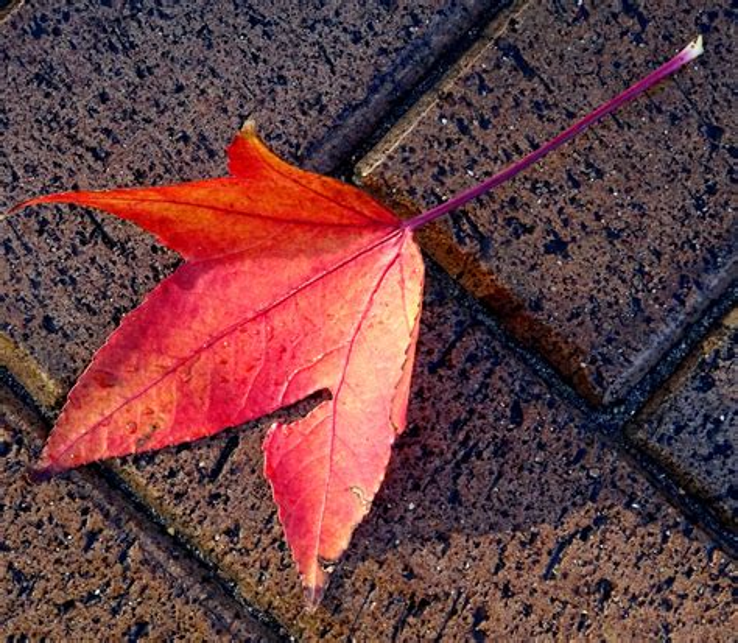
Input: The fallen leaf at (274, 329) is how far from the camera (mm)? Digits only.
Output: 353
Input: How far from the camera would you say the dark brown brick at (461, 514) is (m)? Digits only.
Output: 0.394
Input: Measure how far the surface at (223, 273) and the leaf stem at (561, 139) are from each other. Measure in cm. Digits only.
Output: 9.1
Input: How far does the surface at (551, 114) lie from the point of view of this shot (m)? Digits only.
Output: 0.396
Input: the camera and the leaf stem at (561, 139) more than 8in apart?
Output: yep
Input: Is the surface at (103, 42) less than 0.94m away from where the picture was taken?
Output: yep
